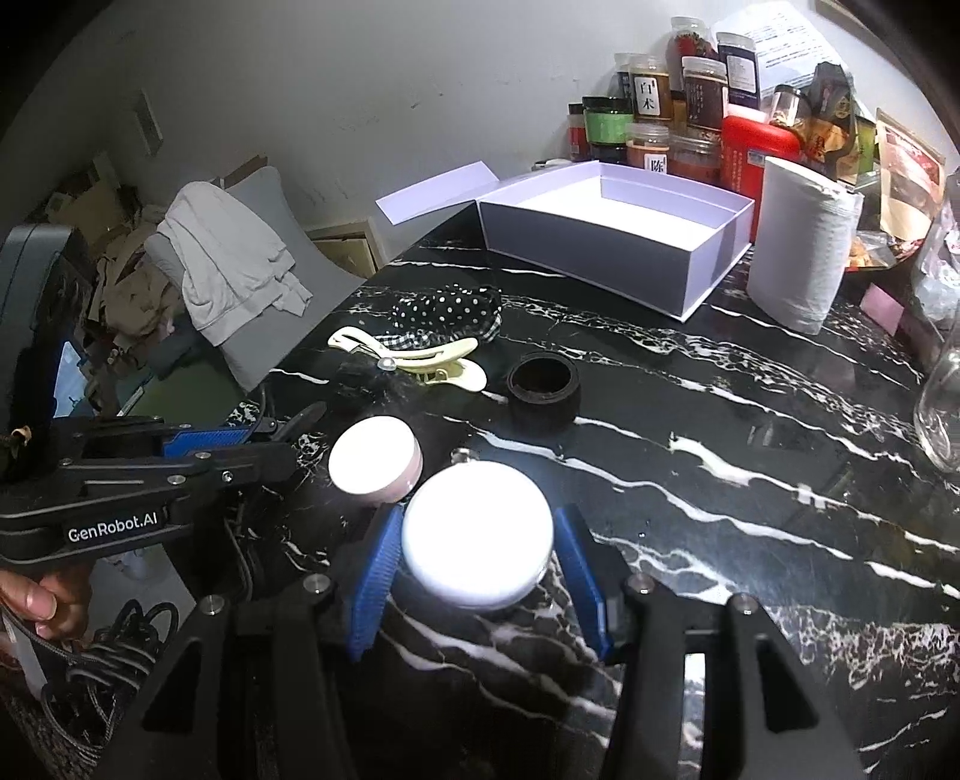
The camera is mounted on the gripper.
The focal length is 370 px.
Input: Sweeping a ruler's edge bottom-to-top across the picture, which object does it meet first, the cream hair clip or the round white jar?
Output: The round white jar.
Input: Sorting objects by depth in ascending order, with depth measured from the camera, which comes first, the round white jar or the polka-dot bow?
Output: The round white jar.
